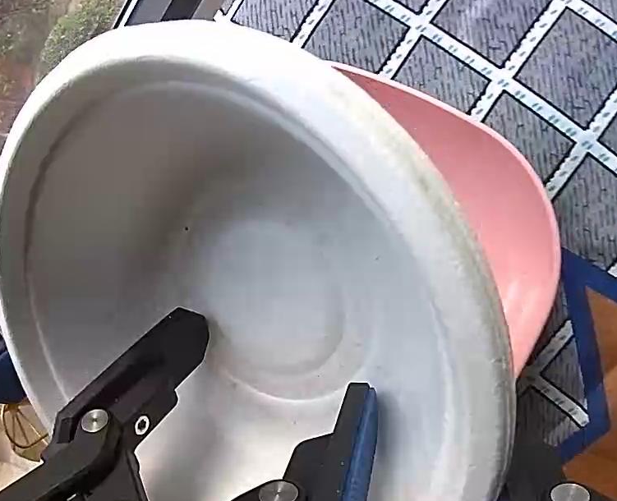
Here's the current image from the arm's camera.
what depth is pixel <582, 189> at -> 14.5 centimetres
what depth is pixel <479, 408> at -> 7.3 centimetres
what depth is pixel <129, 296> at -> 15.1 centimetres
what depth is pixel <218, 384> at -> 14.8 centimetres
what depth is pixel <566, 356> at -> 15.6 centimetres
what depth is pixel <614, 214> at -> 14.2 centimetres
